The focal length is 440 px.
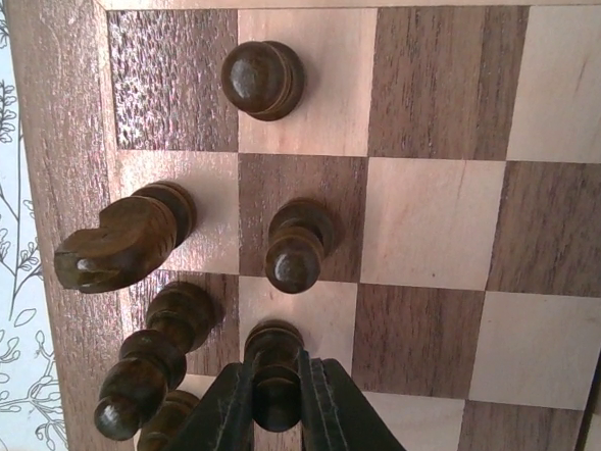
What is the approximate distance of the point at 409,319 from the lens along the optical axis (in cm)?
10.9

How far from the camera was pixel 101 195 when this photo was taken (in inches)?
4.21

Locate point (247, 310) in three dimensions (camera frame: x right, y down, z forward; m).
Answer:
(-0.014, 0.022, 0.112)

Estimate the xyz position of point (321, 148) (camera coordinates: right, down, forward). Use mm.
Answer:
(5, -17, 100)

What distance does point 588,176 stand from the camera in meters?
0.10

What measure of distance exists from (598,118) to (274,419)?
0.297 ft

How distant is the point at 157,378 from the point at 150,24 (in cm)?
7.5

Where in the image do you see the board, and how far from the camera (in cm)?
(443, 94), 9.5 cm

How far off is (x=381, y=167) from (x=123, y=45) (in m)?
0.06

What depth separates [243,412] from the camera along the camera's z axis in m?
0.07

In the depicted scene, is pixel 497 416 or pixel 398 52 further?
pixel 497 416

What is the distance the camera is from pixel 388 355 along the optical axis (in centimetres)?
11.2

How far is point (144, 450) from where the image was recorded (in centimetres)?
10.8

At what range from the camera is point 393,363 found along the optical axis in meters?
0.11

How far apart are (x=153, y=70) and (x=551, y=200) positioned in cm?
9.3

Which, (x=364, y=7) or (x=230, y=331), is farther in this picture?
(x=230, y=331)

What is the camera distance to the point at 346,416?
0.07 metres
